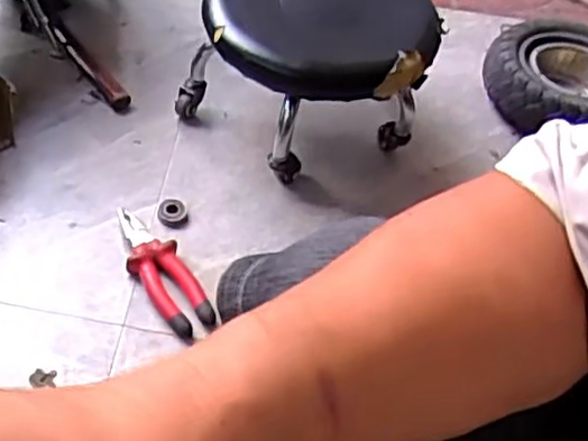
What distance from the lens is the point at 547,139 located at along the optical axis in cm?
35.6

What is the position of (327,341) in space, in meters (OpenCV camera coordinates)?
(0.010, 0.041, 0.255)

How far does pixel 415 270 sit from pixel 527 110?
90.5cm

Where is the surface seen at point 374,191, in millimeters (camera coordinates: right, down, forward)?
(112, -43, 1064)

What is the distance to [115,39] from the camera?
1.176 m

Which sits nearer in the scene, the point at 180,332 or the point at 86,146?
the point at 180,332

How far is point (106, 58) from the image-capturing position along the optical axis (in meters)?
1.137

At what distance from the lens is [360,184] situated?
1072mm

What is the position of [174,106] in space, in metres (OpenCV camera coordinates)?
(-0.179, -0.172, 1.070)

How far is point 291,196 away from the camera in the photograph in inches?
40.34

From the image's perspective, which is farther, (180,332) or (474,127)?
(474,127)

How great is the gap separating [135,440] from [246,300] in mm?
233

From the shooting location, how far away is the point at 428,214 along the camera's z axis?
0.334 metres

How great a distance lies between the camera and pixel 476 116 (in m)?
1.196

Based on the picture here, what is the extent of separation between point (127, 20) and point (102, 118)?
0.793 ft

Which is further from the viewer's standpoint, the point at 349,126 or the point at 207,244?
the point at 349,126

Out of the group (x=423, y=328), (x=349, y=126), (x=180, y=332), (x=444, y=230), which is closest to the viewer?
(x=423, y=328)

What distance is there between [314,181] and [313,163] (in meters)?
0.048

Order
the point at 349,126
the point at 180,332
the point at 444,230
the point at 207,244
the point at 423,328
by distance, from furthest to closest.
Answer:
the point at 349,126 → the point at 207,244 → the point at 180,332 → the point at 444,230 → the point at 423,328

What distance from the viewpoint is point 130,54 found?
3.791ft

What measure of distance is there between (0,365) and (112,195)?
0.277 metres

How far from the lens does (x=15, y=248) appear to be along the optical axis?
893 millimetres

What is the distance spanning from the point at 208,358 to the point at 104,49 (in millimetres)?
1011
